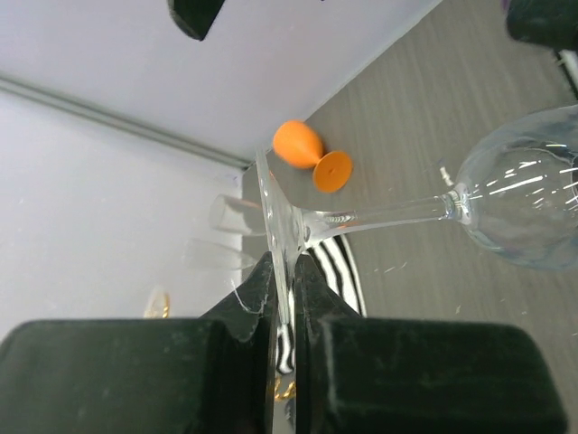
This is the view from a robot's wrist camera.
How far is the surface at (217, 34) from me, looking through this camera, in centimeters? 64.2
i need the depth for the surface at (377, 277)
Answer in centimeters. 52.5
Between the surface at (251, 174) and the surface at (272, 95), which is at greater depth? surface at (251, 174)
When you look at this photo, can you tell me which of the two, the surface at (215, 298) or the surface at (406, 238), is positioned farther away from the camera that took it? surface at (215, 298)
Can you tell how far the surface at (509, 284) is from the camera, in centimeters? 37.7
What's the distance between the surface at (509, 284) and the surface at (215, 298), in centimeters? 63.2
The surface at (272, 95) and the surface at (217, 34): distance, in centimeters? 18.2
